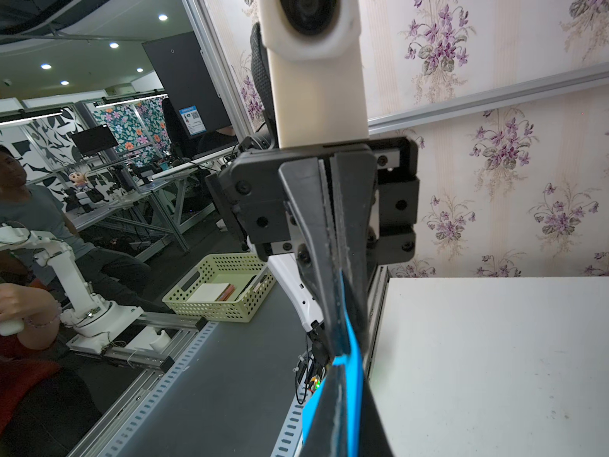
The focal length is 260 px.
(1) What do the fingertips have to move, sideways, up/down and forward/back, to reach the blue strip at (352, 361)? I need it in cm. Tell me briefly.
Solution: Should be 0.3cm right, 2.4cm up and 1.2cm back.
